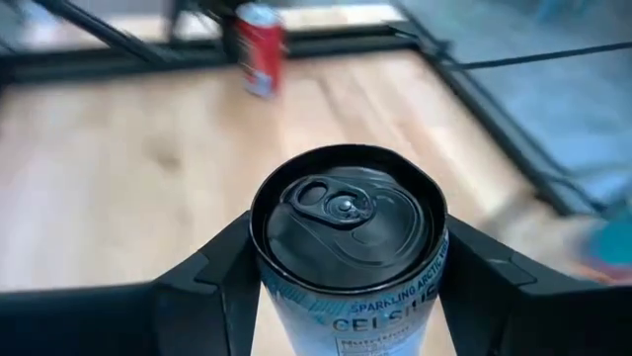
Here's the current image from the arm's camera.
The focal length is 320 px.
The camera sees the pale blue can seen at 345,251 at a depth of 86mm.
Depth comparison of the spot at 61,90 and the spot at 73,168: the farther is the spot at 61,90.
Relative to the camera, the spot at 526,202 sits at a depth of 457mm.
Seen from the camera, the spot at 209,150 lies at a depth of 451mm.
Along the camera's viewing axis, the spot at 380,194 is 97mm out.
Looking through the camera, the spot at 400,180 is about 101mm away.
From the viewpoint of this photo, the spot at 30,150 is 420mm away.
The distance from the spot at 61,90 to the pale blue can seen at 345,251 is 591mm.
